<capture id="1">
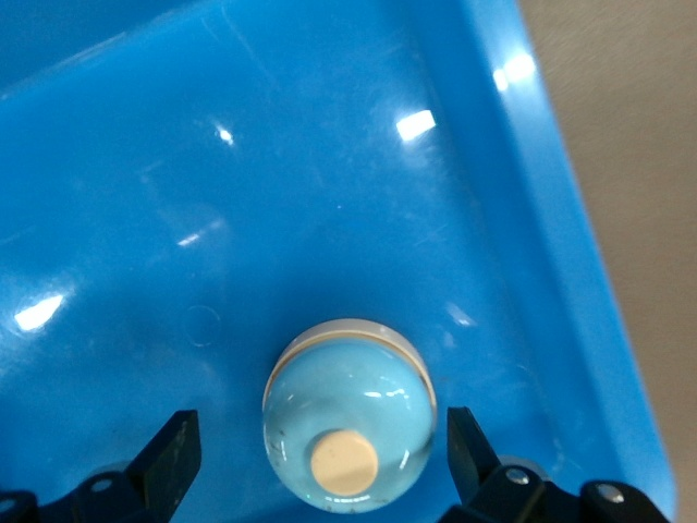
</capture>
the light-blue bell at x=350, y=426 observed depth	13.3 centimeters
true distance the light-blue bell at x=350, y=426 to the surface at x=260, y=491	7.3 centimeters
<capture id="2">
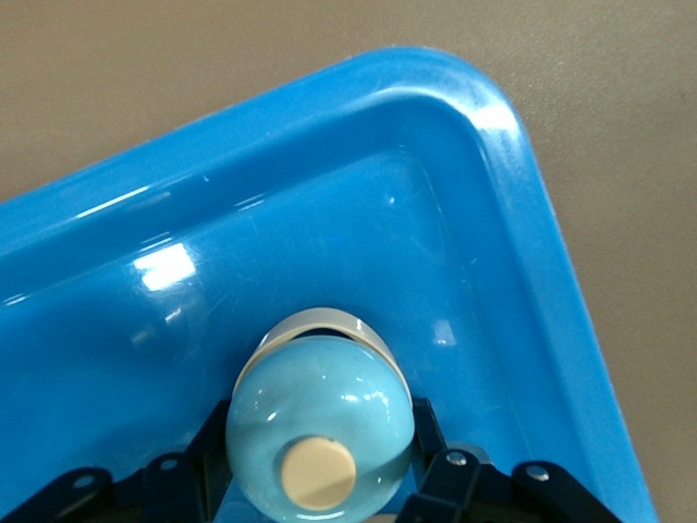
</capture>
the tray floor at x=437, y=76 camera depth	11.5 centimeters
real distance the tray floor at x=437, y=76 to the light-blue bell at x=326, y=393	9.1 centimeters
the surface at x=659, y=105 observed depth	14.7 centimeters
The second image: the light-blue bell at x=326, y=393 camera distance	11.1 centimeters
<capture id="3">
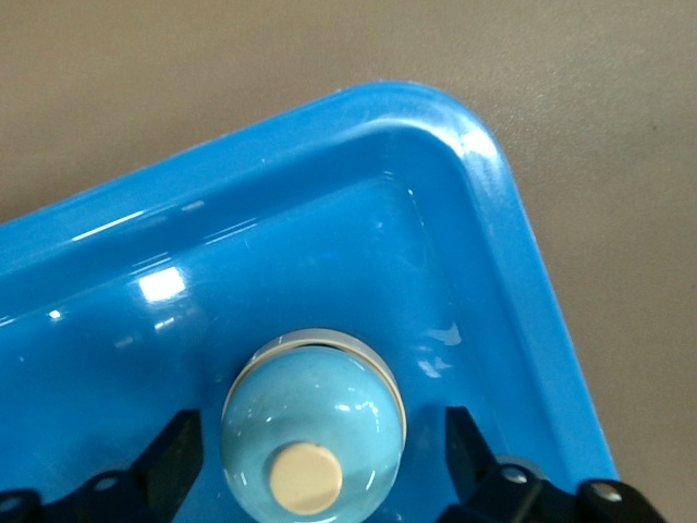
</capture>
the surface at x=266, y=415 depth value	12.3 centimeters
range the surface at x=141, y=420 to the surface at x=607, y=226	19.0 centimeters
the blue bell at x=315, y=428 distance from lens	12.0 centimeters
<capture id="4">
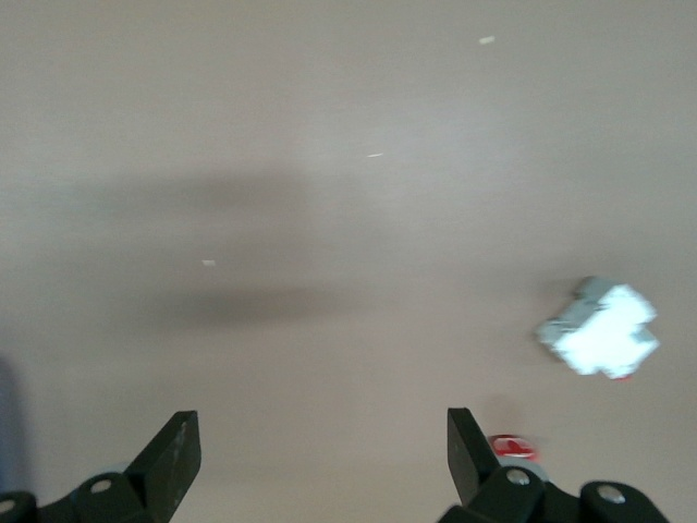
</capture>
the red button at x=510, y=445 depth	39.6 centimeters
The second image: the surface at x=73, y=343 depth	15.5 centimeters
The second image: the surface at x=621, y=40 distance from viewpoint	14.5 centimeters
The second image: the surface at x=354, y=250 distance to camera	15.1 centimeters
